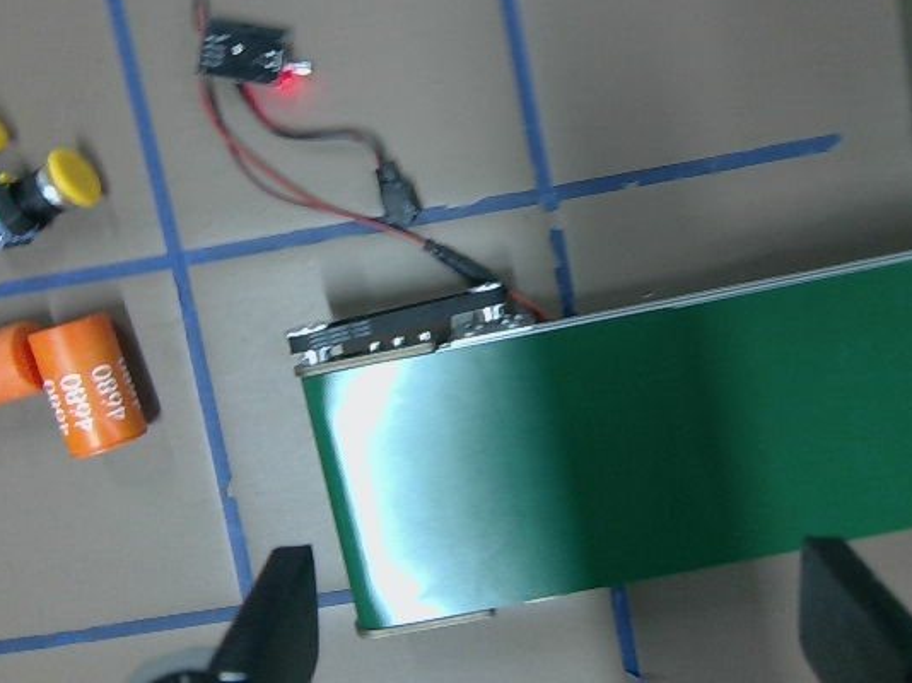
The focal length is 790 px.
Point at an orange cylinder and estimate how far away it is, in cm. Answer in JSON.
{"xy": [81, 359], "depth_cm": 47.6}
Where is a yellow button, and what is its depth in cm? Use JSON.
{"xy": [72, 175], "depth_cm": 48.0}
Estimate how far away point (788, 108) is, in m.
0.49
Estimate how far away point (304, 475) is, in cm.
52.1
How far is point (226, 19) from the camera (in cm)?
49.3
